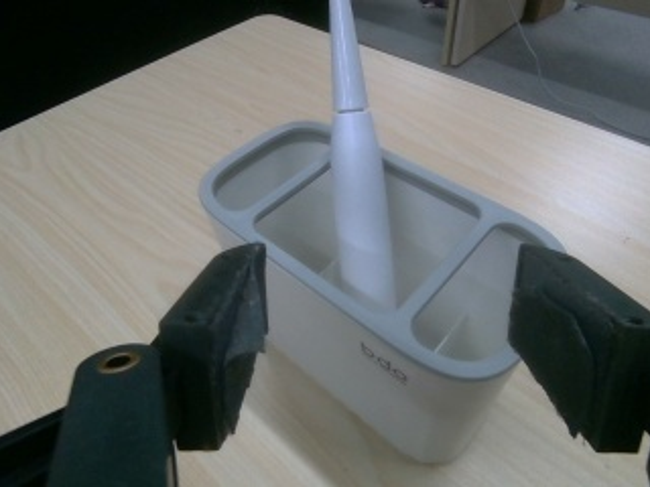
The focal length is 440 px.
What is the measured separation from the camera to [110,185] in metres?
0.372

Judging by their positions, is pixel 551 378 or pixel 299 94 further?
pixel 299 94

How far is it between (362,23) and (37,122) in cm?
181.0

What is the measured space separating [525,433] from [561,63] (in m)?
1.817

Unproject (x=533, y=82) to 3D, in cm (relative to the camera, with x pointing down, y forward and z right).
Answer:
(-59.4, 157.5, 76.6)

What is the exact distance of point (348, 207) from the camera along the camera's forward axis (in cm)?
19.4

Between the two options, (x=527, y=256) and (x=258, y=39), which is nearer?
(x=527, y=256)

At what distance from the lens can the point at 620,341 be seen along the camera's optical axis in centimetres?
6.2

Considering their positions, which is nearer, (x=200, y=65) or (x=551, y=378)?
(x=551, y=378)

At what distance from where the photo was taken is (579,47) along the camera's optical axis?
1.719 m

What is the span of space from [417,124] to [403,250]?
0.224 metres

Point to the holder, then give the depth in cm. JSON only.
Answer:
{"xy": [364, 335], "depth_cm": 15.1}

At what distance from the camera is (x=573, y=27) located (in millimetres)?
1829

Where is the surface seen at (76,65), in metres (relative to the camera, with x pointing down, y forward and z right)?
(-0.317, 0.805, -0.441)

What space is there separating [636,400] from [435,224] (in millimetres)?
136

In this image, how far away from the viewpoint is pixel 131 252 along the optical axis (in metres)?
0.323

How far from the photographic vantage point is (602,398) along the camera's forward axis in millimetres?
66

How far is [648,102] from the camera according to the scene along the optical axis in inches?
57.39
